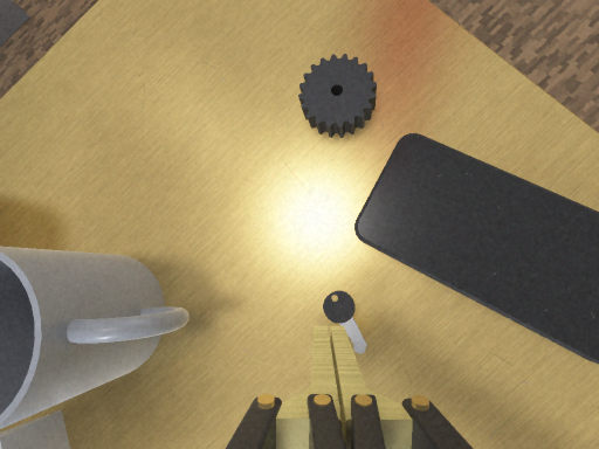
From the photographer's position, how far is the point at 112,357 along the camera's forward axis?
18.4 centimetres

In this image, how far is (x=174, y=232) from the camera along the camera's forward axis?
234 mm

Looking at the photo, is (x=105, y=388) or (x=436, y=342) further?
(x=105, y=388)

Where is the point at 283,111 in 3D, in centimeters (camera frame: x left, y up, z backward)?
(1.0, 7.4, -23.2)

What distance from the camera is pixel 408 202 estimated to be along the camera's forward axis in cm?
20.3

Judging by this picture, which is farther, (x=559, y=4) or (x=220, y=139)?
(x=559, y=4)

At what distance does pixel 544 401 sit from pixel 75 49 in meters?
0.38

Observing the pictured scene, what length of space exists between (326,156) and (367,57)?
69 millimetres

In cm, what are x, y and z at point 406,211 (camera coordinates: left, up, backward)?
(-6.1, 0.8, -20.3)

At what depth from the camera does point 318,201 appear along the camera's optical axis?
220 millimetres

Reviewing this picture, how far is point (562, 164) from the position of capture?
20.0 cm

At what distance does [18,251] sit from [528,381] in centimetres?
25.9

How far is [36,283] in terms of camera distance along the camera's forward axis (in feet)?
0.48

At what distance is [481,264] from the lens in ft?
0.63

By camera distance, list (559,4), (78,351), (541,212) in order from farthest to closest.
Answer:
(559,4)
(541,212)
(78,351)

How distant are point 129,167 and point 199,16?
0.12 meters

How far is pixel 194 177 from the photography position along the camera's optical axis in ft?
0.78

